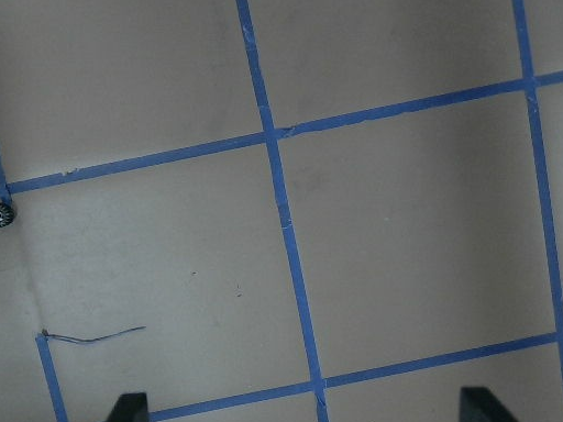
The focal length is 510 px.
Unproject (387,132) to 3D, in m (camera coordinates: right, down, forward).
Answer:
(0.096, -0.071, 0.468)

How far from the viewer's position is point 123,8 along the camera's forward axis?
0.443 meters

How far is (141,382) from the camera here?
480 millimetres

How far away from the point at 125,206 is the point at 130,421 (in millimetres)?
356

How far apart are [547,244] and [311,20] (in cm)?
30.0

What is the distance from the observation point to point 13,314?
18.37 inches

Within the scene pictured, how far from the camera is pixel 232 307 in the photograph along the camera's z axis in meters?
0.477

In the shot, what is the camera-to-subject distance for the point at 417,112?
468 mm

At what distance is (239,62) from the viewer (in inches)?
17.88

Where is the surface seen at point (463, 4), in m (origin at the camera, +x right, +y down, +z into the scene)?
(0.161, -0.182, 0.460)

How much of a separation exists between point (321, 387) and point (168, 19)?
0.367m

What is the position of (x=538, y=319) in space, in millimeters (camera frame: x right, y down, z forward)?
(245, 103, 495)

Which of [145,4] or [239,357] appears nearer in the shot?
[145,4]

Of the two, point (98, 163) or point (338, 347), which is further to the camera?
point (338, 347)

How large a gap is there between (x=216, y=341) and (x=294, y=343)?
74 millimetres

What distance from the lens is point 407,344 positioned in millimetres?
490

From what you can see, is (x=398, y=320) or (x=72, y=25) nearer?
(x=72, y=25)

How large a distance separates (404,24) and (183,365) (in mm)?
372

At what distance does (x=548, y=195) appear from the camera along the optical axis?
482 millimetres

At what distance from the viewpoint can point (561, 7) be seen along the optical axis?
0.465 meters

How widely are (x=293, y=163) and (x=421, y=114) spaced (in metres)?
0.124
